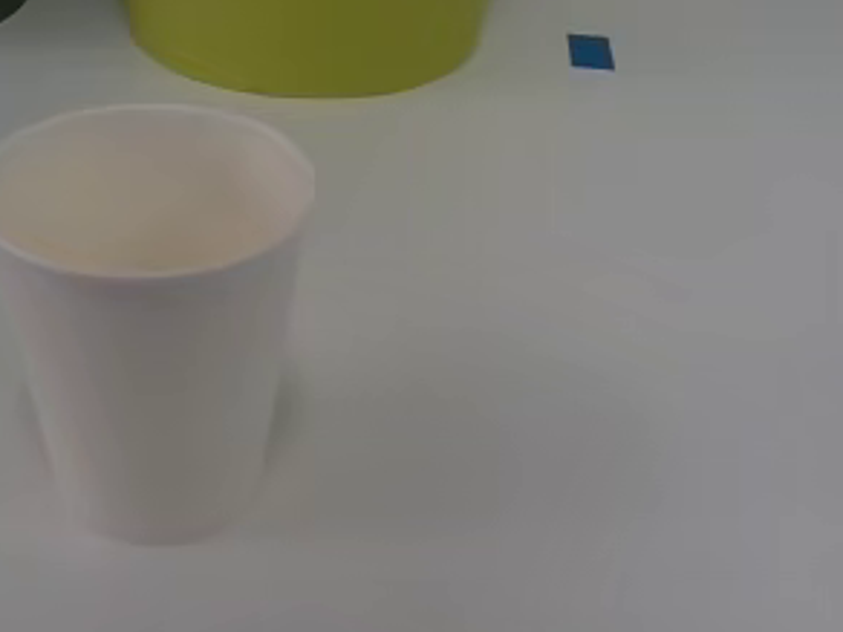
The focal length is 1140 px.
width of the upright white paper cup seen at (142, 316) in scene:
6.1 cm
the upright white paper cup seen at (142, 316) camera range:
21.2 cm
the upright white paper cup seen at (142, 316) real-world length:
9.8 cm
